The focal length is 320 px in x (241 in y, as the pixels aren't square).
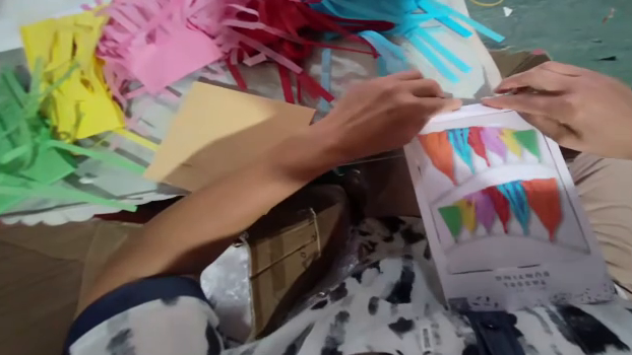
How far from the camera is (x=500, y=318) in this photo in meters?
0.289

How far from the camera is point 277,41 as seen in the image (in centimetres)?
35.9

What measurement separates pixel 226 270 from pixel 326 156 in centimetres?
76.0

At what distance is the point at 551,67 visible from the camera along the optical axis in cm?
24.2

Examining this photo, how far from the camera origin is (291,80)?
377mm

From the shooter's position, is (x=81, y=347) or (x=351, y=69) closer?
(x=81, y=347)

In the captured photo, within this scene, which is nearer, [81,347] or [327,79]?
[81,347]

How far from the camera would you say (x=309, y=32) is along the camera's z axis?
34.9 cm

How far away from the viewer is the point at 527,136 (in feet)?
0.933

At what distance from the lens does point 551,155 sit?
0.280m

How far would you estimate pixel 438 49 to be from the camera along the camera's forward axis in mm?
320

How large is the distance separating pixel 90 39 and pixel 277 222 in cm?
45.5

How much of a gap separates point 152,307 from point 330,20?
38.1 centimetres

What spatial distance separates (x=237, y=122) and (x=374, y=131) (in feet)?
0.675

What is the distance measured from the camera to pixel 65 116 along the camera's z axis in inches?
18.89

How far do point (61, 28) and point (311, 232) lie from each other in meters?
0.616

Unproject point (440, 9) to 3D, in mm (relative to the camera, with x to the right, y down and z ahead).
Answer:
(143, -256, 309)

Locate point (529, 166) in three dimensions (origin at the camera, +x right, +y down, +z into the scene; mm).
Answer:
(205, -10, 284)

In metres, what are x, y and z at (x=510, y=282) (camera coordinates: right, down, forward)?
(0.183, 0.128, 0.311)

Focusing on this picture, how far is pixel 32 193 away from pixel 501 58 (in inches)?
38.19
